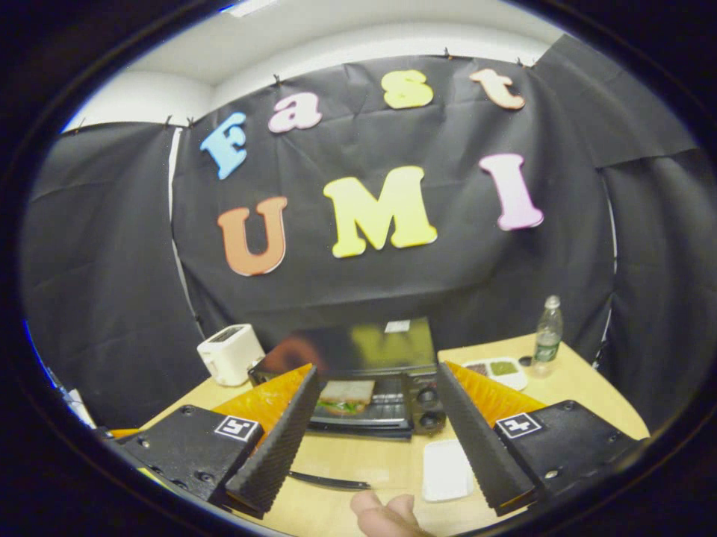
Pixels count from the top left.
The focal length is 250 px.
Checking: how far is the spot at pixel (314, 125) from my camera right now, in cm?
About 79.5 centimetres.
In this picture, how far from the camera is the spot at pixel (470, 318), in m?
Estimated at 0.750 metres.
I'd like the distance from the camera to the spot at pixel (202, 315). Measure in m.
About 0.847 metres.
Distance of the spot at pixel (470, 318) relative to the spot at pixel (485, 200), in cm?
Just about 46.6 centimetres.
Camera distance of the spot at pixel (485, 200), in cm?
70.3 centimetres from the camera.
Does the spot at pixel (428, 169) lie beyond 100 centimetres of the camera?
no
